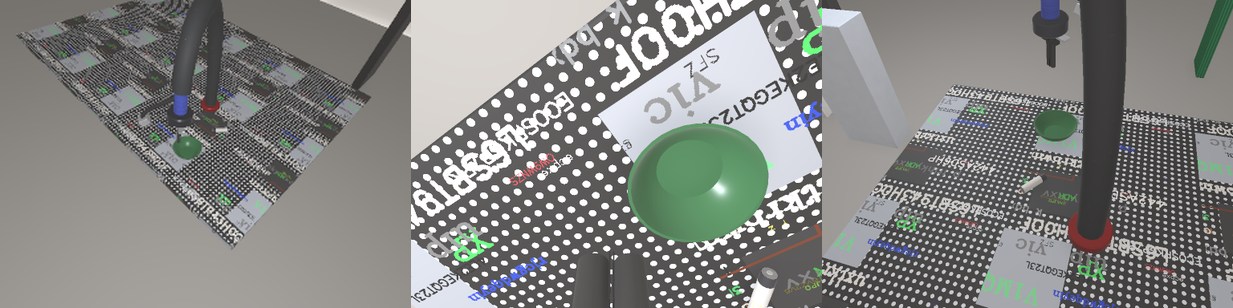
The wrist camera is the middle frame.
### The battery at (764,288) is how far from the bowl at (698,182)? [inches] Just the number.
5.9

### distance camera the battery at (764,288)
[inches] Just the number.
13.1

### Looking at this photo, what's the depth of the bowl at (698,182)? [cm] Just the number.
29.0

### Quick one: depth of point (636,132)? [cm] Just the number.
27.3

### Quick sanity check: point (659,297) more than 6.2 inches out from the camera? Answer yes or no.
yes

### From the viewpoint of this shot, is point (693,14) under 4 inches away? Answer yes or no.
no

